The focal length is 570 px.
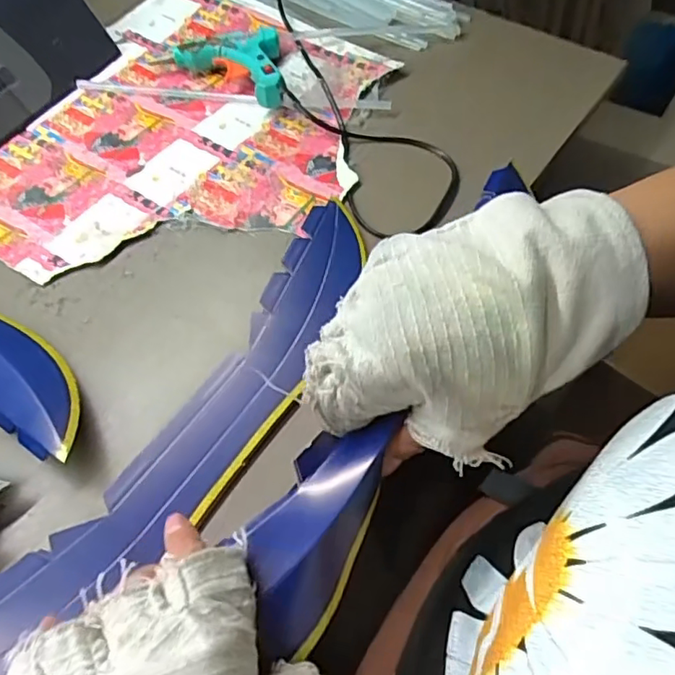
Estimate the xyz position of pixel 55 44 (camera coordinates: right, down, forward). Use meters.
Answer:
(-0.281, -0.292, 0.572)

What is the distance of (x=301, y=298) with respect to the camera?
417mm

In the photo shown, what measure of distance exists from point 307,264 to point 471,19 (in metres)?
0.387

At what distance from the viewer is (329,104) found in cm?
54.0

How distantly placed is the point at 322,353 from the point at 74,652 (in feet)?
0.505

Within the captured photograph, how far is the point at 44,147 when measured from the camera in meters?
0.528

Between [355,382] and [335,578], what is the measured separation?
0.296 feet

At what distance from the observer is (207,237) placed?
46.2 centimetres

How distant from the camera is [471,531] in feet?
1.325

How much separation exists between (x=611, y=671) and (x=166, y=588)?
0.158 meters

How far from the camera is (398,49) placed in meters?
0.600

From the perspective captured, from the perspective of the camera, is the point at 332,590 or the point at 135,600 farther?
the point at 332,590

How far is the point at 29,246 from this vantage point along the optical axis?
1.516ft

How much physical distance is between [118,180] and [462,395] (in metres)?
0.382

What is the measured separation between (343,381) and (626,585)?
5.24 inches

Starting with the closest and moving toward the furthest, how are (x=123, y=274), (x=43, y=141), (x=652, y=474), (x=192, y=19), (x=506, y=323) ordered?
(x=652, y=474) < (x=506, y=323) < (x=123, y=274) < (x=43, y=141) < (x=192, y=19)

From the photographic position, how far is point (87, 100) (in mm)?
565

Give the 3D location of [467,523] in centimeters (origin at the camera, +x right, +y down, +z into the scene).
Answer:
(9.3, 13.3, 41.0)

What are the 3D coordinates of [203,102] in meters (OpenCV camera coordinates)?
(-0.129, -0.226, 0.555)

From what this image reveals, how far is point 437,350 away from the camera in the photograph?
0.252 m

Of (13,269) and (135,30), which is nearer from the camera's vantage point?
(13,269)

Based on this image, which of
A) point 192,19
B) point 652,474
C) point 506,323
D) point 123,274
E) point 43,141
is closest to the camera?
point 652,474

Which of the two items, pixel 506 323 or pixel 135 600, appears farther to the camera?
pixel 506 323
